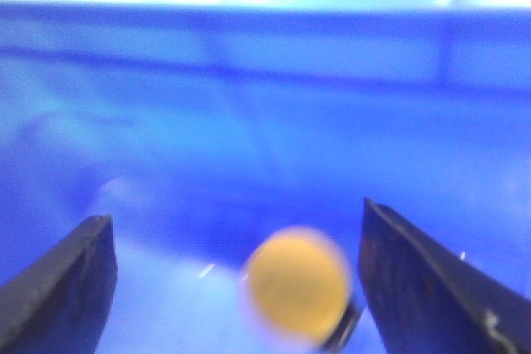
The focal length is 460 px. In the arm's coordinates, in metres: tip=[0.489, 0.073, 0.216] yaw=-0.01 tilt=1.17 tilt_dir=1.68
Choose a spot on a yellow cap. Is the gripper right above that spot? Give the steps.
Yellow cap: pixel (297, 273)
Spot straight below the gripper: (280, 323)
Offset right in the image: about 0.007 m
Offset up in the image: about 0.016 m
Image right, in the arm's axes = (cos(yaw), sin(yaw)) = (cos(-0.01), sin(-0.01)) = (1.000, -0.010)
Image up, in the arm's axes = (-sin(yaw), cos(yaw)) = (0.010, 1.000)
Move = offset right * image right + offset up * image up = 0.007 * (1.000, -0.010) + 0.016 * (0.010, 1.000) = (0.007, 0.016) m
New position = tip + move = (0.489, 0.073) + (0.007, 0.016) = (0.496, 0.089) m
Length of the move = sqrt(0.007^2 + 0.016^2) = 0.017 m
Lined up (within 0.02 m)? 0.017 < 0.02, so yes
